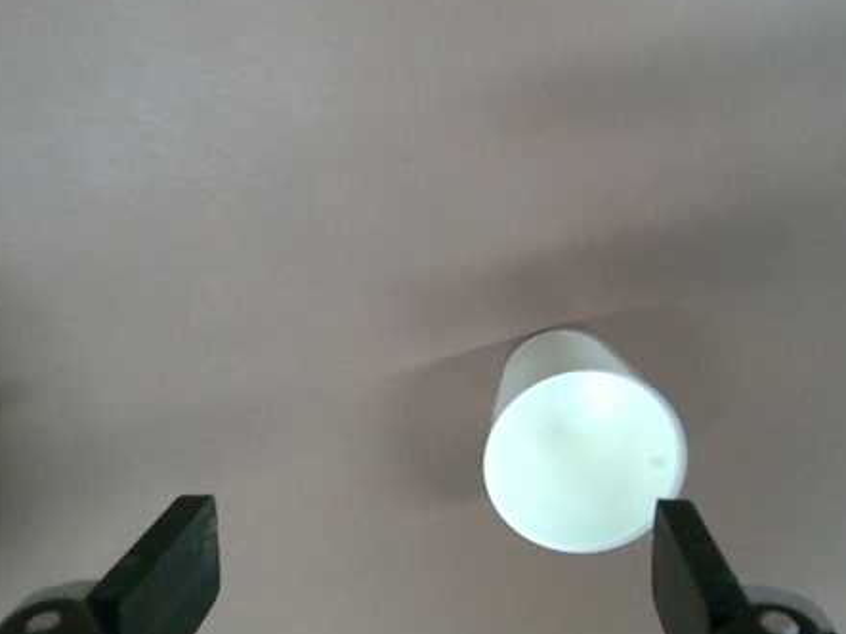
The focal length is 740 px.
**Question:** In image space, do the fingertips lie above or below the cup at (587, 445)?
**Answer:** Below

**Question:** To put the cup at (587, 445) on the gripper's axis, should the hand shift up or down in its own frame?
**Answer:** Down

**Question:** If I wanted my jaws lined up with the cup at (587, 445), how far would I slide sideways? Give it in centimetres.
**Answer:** Right by 5.1 cm

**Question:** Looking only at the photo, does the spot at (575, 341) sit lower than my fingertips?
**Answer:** No

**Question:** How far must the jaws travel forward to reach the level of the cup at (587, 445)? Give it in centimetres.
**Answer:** 12.0 cm

